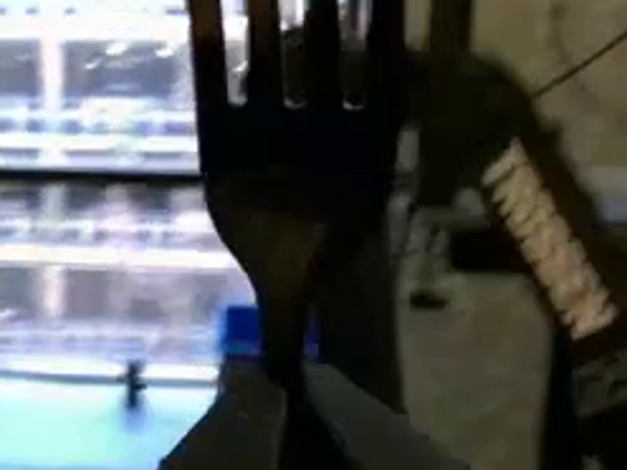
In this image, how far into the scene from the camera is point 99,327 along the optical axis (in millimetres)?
3169

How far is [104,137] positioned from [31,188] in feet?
1.143

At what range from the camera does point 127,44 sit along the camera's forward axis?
120.05 inches

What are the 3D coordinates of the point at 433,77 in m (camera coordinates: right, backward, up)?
(0.057, -0.420, 0.077)

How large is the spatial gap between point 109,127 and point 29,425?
3.802 feet

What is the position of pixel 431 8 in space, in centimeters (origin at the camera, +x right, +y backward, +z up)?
(11.2, -84.4, 22.3)

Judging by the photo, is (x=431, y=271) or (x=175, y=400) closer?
(x=431, y=271)

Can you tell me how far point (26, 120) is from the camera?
3.040 meters

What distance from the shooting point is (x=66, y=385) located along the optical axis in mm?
3211

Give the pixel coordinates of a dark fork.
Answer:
(271, 84)

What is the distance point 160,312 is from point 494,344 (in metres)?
1.432

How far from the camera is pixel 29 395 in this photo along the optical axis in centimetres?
310.4

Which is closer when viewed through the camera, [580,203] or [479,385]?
[580,203]

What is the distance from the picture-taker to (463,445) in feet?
7.453

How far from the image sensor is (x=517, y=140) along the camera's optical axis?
0.405 m

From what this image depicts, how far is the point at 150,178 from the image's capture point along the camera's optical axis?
311.7 centimetres

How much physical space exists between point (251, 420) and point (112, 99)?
312.7 centimetres
